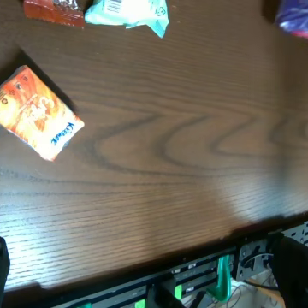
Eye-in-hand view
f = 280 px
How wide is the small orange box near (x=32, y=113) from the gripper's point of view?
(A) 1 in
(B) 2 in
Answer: B
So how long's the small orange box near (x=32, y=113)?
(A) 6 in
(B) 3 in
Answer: B
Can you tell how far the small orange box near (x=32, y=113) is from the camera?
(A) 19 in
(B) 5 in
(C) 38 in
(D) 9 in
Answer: D
